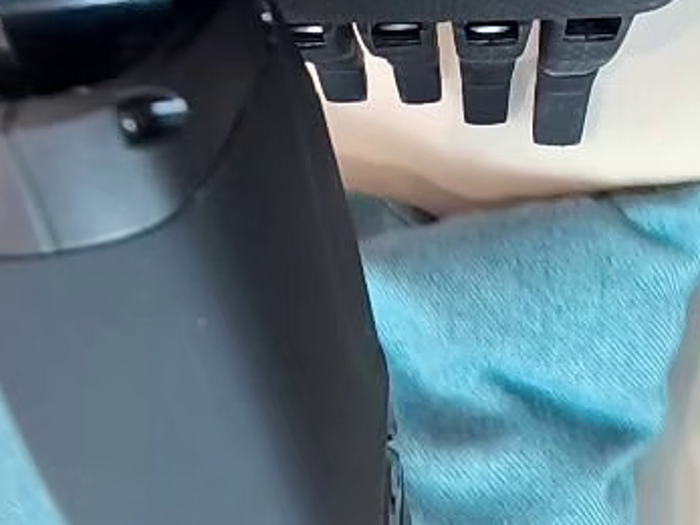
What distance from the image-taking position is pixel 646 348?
14.7 centimetres

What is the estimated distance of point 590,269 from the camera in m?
0.146

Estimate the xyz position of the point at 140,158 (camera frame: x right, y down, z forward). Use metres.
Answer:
(-0.015, -0.008, 0.046)

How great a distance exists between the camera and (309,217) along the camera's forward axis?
0.063m

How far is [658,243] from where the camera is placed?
0.146 m

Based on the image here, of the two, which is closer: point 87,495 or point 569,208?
point 87,495

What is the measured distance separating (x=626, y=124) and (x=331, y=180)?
10.6cm

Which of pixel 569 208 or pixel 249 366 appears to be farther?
pixel 569 208

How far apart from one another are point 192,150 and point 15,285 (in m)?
0.018

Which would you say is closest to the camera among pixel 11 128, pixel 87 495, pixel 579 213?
pixel 11 128

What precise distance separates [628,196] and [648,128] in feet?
0.067

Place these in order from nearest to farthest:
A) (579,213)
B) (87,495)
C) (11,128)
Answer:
(11,128) → (87,495) → (579,213)

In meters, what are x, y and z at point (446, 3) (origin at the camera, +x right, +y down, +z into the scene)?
(0.012, -0.033, 0.072)

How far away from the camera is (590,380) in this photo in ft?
0.492

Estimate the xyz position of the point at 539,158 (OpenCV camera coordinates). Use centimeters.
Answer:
(5.2, -2.8, 16.1)

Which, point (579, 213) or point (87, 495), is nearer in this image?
point (87, 495)

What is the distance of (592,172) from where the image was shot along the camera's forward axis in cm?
16.0

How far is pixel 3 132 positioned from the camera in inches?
1.75

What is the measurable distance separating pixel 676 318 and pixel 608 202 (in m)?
0.033

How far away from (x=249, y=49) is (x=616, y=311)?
0.396 feet

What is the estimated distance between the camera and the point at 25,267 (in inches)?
2.00

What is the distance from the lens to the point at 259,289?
0.189ft

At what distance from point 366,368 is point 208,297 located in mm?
28
